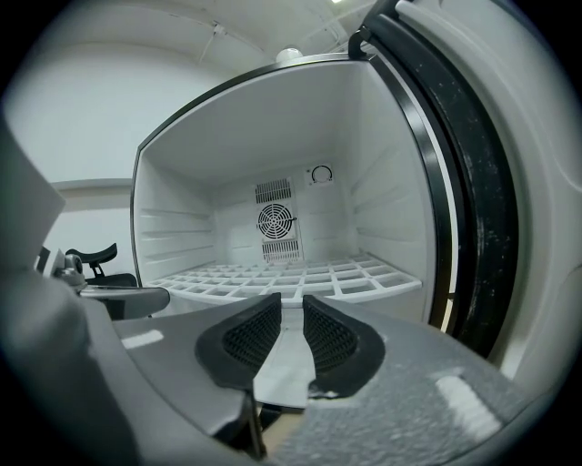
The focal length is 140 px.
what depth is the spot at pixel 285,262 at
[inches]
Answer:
~12.3 inches
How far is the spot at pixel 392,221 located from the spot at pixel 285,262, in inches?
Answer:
~9.3 inches
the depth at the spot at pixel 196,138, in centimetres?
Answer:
~17.1 centimetres
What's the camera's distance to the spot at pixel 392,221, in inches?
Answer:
~5.0 inches
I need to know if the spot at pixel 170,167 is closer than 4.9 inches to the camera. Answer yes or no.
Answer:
No
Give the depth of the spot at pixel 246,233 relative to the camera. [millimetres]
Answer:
~328 millimetres
